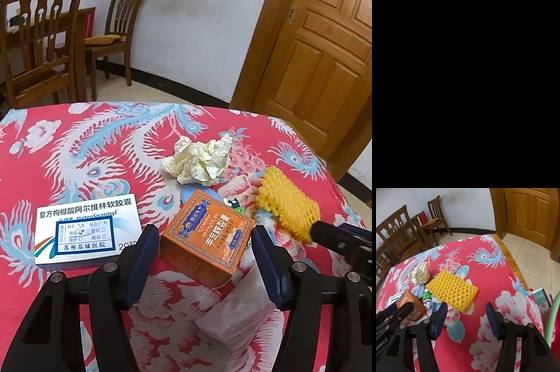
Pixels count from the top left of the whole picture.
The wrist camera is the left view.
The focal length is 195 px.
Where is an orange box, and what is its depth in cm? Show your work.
Position in the image: (207, 238)
Edges: (171, 221), (241, 260)
Size in pixels = sqrt((241 - 171)**2 + (260 - 221)**2) = 80 px
Physical size ~ 4.7 cm
Depth = focal length * physical size / size in pixels = 195 * 4.7 / 80 = 11.5 cm
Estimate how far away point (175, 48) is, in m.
1.231
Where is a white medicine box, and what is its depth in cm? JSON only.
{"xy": [85, 230], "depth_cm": 11.7}
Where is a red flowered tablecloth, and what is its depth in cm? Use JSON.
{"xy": [53, 165], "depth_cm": 16.5}
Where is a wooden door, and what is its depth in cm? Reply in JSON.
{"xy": [337, 45], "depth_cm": 86.6}
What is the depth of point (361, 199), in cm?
116.2
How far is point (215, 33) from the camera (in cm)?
103.9
